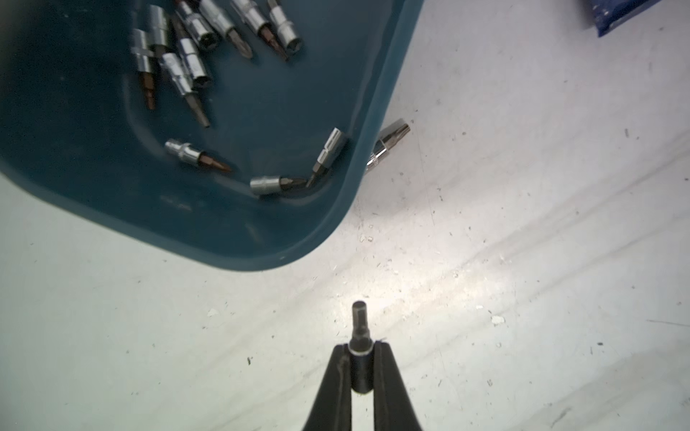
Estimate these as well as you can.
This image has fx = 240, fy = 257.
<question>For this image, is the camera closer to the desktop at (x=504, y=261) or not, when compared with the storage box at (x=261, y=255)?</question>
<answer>No.</answer>
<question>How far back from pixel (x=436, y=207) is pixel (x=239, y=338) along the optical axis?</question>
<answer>Approx. 29 millimetres.</answer>
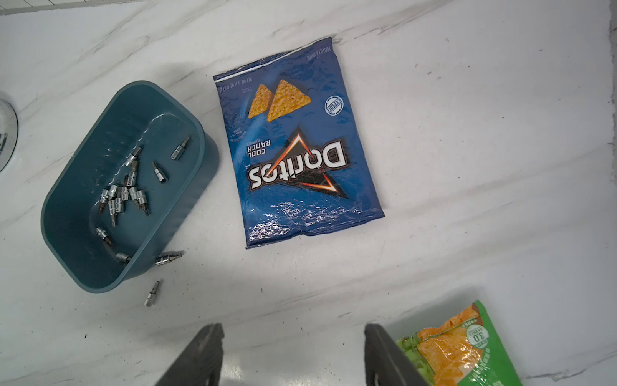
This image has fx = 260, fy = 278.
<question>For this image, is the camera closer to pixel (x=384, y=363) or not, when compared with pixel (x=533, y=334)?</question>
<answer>Yes.</answer>
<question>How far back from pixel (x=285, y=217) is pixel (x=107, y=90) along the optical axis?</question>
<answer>Approx. 91 millimetres.</answer>
